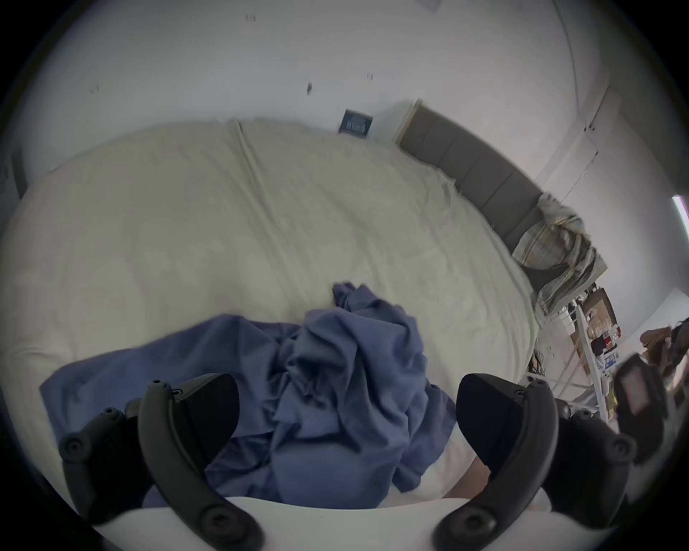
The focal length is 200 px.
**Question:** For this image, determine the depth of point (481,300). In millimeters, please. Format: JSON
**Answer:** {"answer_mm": 414}

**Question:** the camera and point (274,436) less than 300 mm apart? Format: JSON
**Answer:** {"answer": true}

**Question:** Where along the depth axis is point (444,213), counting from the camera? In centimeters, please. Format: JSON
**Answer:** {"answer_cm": 60.1}

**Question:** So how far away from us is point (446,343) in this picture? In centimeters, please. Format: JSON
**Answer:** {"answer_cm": 30.8}

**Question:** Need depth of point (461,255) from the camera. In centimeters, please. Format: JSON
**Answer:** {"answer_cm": 48.3}

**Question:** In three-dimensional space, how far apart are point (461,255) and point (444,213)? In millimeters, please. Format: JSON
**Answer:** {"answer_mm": 194}

